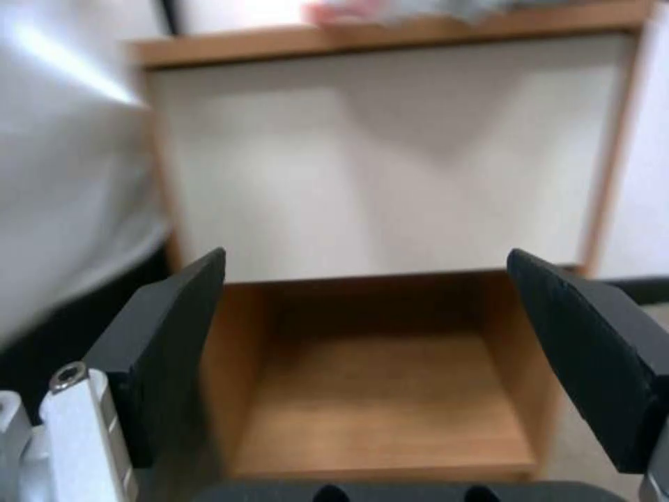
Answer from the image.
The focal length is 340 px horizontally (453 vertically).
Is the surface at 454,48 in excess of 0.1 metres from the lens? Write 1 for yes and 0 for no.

1

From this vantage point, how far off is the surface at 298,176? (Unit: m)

0.275 metres.

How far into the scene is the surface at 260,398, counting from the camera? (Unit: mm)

519 millimetres.

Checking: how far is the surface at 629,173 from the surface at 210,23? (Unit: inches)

28.0 inches.

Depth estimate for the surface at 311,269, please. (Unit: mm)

308 millimetres.

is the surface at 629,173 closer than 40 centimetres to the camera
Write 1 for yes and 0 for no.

0

